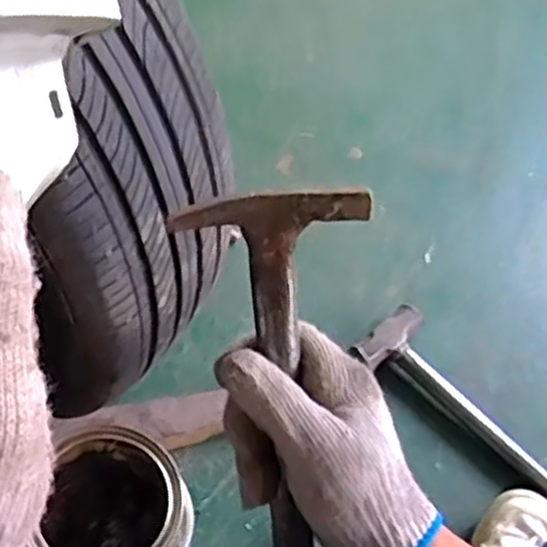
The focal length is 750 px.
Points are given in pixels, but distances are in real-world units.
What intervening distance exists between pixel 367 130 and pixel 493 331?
0.377 metres

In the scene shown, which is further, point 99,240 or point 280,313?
point 99,240

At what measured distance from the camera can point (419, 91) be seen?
1320mm

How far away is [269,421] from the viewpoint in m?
0.366

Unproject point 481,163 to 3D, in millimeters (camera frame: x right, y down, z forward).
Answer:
(328, -174, 1258)

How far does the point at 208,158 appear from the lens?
61.0 centimetres

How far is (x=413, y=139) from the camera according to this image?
49.21 inches

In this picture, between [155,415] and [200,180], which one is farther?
[155,415]

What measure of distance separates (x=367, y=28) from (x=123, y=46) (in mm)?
976

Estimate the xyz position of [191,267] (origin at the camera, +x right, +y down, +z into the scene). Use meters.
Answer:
(-0.070, -0.005, 0.635)

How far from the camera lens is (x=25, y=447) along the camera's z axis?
0.546 ft

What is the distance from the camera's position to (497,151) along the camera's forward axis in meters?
1.275

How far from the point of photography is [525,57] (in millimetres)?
1382

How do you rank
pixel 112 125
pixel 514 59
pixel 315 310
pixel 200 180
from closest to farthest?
pixel 112 125, pixel 200 180, pixel 315 310, pixel 514 59

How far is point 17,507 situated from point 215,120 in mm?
470

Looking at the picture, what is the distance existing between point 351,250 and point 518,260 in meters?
0.255

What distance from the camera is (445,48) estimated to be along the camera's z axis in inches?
54.65

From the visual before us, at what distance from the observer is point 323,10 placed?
1.441m

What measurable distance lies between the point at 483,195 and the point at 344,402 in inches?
35.64

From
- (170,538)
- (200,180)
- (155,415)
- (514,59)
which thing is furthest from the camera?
(514,59)

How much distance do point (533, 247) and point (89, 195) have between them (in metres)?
0.831

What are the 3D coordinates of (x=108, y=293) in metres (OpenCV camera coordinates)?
(-0.123, 0.015, 0.556)

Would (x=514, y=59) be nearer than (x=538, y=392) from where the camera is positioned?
No
